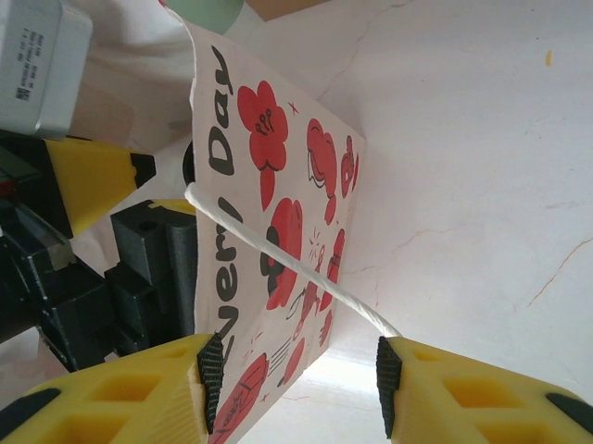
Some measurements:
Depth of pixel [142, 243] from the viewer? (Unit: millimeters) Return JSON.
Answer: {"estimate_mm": 117}
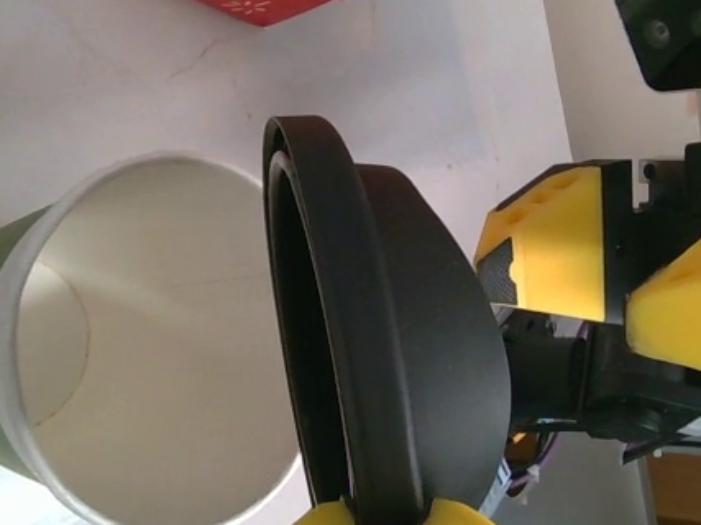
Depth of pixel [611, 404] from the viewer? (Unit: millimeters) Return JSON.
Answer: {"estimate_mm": 408}
